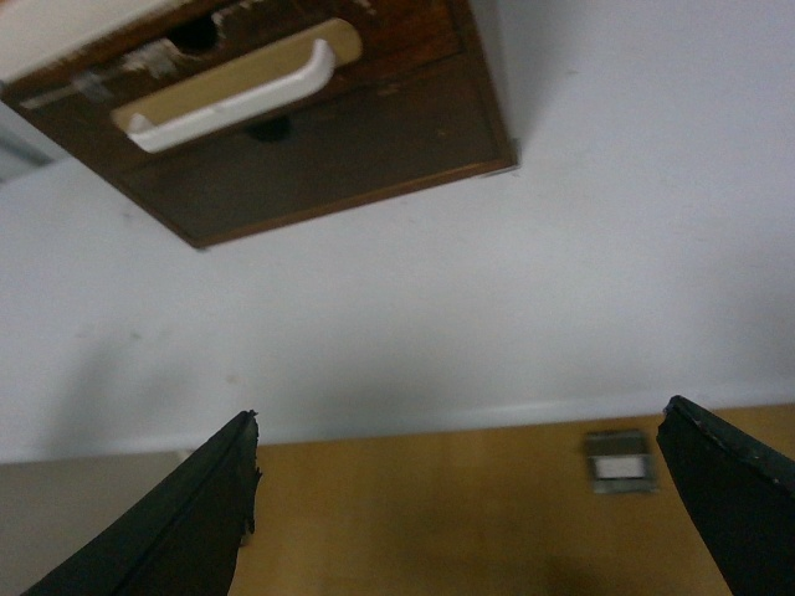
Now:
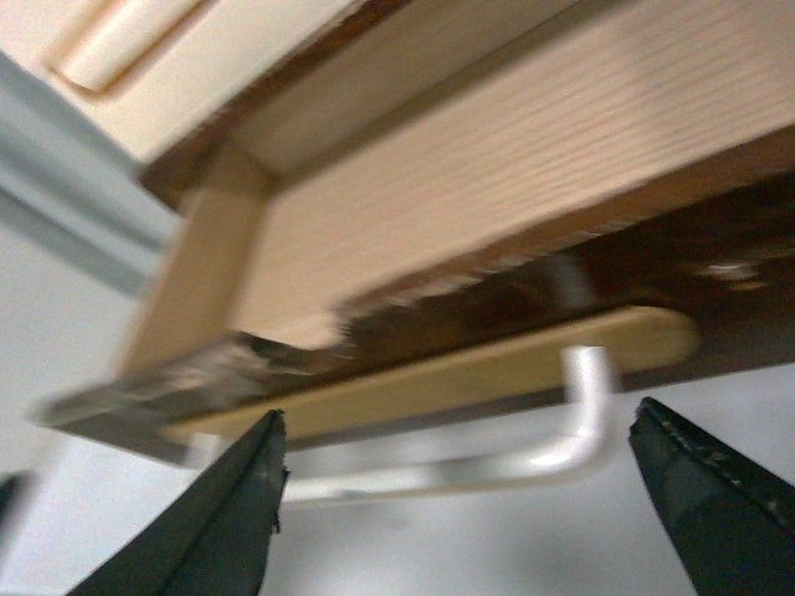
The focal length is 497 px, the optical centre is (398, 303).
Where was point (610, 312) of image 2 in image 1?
moved
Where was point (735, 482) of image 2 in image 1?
on the gripper
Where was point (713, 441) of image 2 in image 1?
on the gripper
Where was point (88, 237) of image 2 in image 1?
out of view
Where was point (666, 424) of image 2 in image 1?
on the gripper
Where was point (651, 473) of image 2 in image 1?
on the gripper
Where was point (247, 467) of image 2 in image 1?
on the gripper
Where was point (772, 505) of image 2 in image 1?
on the gripper
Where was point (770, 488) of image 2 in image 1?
on the gripper
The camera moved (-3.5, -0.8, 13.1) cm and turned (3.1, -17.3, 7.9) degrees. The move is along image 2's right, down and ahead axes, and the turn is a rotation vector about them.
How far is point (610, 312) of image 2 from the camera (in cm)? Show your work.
In image 1: it moved, so can't triangulate
Depth: about 11.6 cm
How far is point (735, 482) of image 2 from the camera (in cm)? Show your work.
In image 1: it moves with the camera, so can't triangulate
Depth: about 7.3 cm
